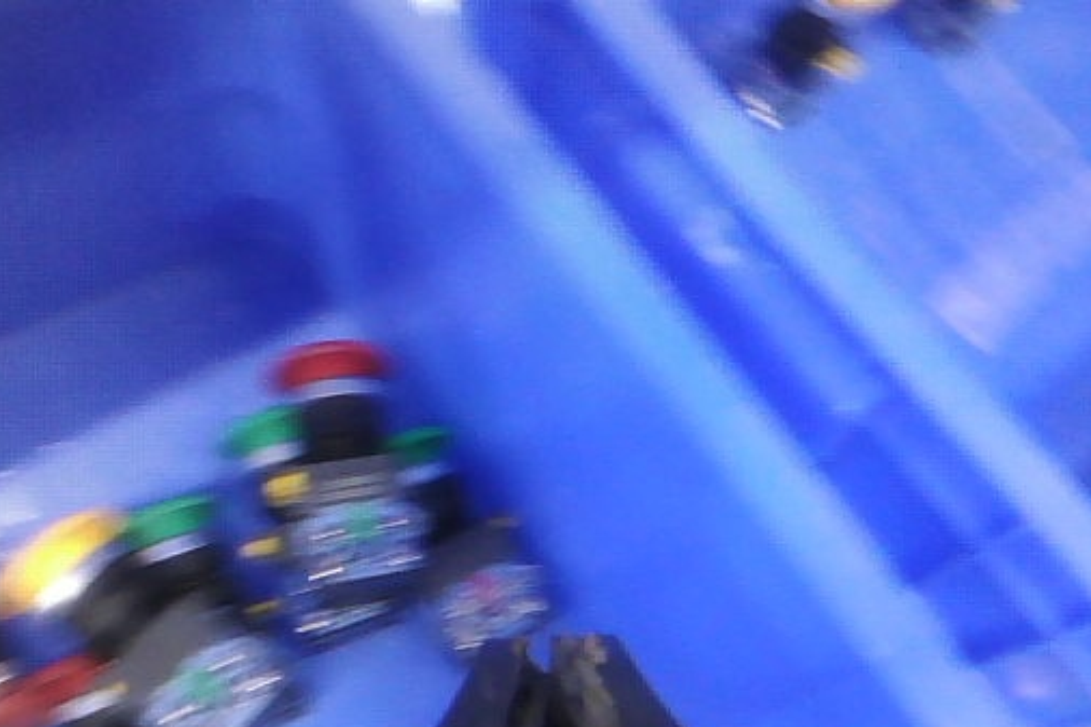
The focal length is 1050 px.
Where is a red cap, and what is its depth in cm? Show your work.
Pixel: (320, 361)
Endpoints: (275, 371), (384, 355)
Apparent span = √((384 - 275)² + (371 - 355)²) = 110 px
Physical span ≈ 3.5 cm
Depth = focal length × physical span / apparent span = 1050 × 3.5 / 110 = 33.4 cm
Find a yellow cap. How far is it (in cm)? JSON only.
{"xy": [72, 540], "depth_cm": 29.6}
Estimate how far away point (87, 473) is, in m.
0.362
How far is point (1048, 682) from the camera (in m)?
0.272
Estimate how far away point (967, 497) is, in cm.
25.1
